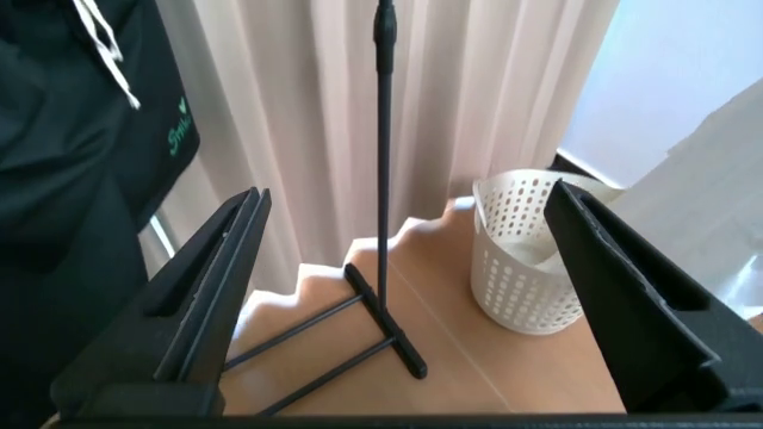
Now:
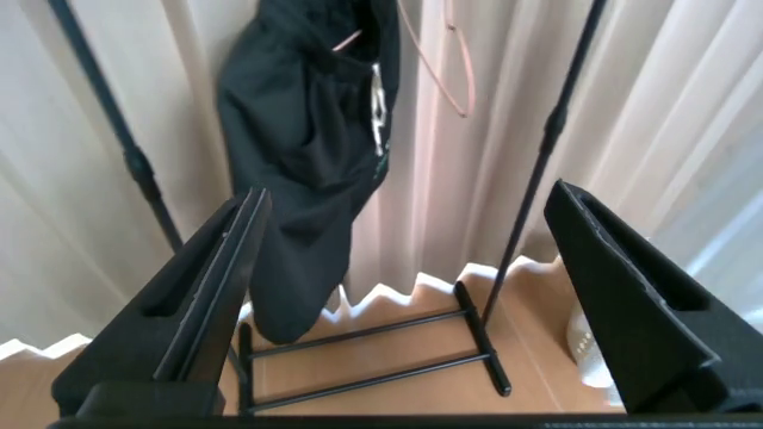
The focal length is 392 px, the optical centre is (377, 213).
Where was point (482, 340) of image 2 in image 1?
[384, 322]
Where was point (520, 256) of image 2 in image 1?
[408, 219]
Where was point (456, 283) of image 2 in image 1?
[344, 266]
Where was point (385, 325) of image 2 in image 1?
[273, 338]
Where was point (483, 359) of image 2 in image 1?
[391, 343]
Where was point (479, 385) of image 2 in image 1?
[393, 374]
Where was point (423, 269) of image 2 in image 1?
[304, 261]
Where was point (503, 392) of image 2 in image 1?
[419, 374]
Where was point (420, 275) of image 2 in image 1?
[303, 268]
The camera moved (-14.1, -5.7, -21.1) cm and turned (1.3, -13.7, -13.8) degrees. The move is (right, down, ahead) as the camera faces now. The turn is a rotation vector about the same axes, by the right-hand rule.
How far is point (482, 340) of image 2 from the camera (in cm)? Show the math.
In image 1: (384, 322)
Lens distortion: small
Corrected for the turn = (384, 322) rotated by (-1.3, 13.7, 13.8) degrees = (451, 344)
Disparity in x = 451 - 482 = -31 px
Pixels from centre = 451 - 377 = 74 px
Depth = (focal length * move right - pixels from centre * move ahead) / disparity = (392 * (-14.1) - 74 * (-21.1)) / (-31) = (-5527.2 - (-1561.4)) / (-31) = -3965.8 / (-31) = 127.9 cm
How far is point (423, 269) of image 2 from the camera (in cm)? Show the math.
In image 1: (304, 261)
Lens distortion: small
Corrected for the turn = (304, 261) rotated by (-1.3, 13.7, 13.8) degrees = (387, 262)
Disparity in x = 387 - 423 = -36 px
Pixels from centre = 387 - 377 = 10 px
Depth = (focal length * move right - pixels from centre * move ahead) / disparity = (392 * (-14.1) - 10 * (-21.1)) / (-36) = (-5527.2 - (-211)) / (-36) = -5316.2 / (-36) = 147.7 cm
